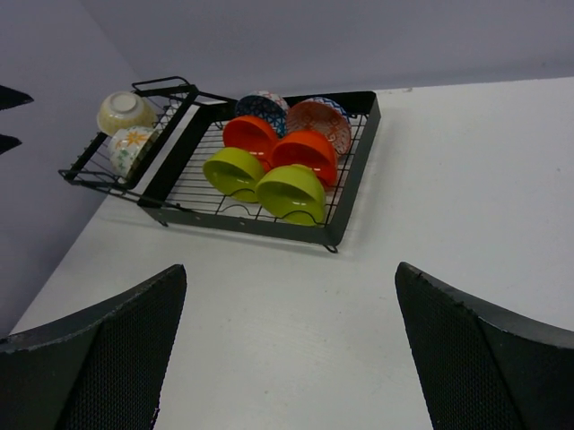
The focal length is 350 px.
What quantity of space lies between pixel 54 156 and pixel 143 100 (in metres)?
0.243

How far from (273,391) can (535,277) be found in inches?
13.71

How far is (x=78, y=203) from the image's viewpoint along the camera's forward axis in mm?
839

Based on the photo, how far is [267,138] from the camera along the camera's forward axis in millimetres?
604

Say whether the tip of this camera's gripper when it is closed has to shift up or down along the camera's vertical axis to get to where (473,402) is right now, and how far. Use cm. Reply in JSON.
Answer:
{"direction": "down", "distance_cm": 2.7}

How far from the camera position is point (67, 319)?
0.089 meters

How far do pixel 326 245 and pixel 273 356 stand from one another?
6.71 inches

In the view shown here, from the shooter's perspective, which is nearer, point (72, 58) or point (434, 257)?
point (434, 257)

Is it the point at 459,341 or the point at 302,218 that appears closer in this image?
the point at 459,341

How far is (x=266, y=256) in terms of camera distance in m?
0.571

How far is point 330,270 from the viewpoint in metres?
0.516

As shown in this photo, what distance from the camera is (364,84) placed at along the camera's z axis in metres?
0.729

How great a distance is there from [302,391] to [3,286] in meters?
0.680

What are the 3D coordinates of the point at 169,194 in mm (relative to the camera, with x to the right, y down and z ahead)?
(-259, -53, 730)

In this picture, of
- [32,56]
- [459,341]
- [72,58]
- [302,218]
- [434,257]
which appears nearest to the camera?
[459,341]

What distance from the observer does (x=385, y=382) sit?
409 millimetres

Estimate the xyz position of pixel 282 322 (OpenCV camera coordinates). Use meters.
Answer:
(-0.016, 0.143, 0.498)

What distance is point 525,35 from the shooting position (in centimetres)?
54.5

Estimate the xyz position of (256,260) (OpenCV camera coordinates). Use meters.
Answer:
(-0.060, 0.064, 0.573)

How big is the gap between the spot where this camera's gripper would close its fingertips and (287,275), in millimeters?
394

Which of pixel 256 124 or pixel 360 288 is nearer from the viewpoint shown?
pixel 360 288

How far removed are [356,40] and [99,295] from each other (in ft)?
2.232

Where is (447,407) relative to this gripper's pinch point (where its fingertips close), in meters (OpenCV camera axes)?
(0.046, 0.036, -0.049)

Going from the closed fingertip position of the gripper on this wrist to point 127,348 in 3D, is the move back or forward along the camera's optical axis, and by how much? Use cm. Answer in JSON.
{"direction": "back", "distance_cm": 5.4}

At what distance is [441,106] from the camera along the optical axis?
0.611m

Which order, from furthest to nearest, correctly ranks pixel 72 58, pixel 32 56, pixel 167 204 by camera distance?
pixel 72 58 > pixel 32 56 > pixel 167 204

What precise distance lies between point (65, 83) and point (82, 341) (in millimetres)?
914
